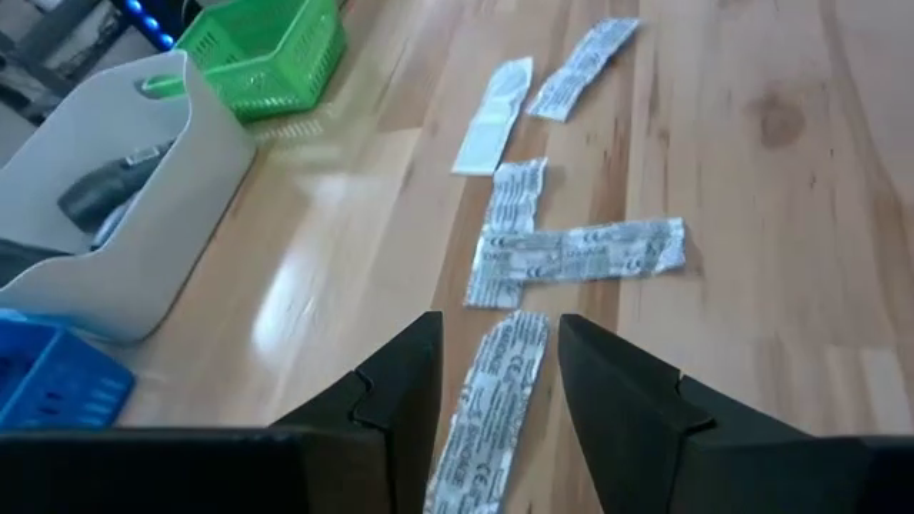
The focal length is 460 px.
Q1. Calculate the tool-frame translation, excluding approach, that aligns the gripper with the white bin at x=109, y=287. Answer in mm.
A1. The sideways and vertical offset from the gripper's axis to the white bin at x=109, y=287 is 214 mm to the left and 50 mm down.

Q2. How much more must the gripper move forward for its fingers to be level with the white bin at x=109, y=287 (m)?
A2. The white bin at x=109, y=287 lies ahead of the gripper tips, along the gripper axis, by 0.15 m.

